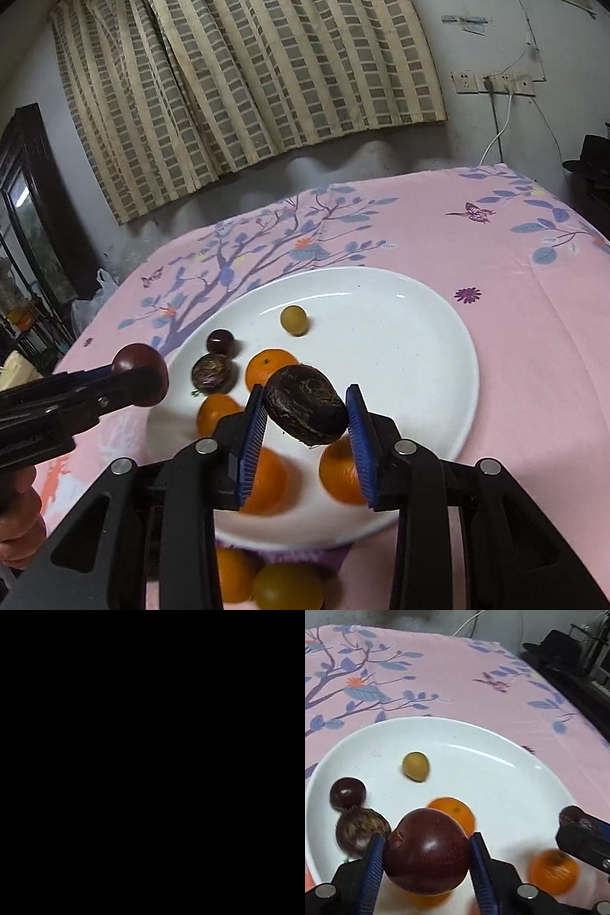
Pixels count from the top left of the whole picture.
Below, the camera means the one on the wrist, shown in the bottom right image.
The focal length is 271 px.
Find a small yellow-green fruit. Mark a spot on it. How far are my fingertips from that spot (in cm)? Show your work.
Where the fingertips would meet: at (424, 845), depth ~ 13.1 cm
Small yellow-green fruit: at (415, 767), depth ~ 25.2 cm
Ahead = object depth - fingertip depth = 25.2 - 13.1 = 12.1 cm
Right of the fingertips ~ -0.9 cm
Down from the fingertips ~ -4.1 cm
Distance = sqrt(ahead**2 + right**2 + down**2) = sqrt(12.1**2 + (-0.9)**2 + (-4.1)**2) = 12.8 cm
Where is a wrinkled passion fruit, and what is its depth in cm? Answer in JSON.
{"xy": [359, 832], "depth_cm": 18.2}
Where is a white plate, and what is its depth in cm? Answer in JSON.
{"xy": [495, 757], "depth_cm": 30.1}
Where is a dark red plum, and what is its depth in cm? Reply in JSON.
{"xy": [429, 859], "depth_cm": 10.3}
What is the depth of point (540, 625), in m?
1.132
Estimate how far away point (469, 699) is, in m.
0.411
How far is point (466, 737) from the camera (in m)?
0.304
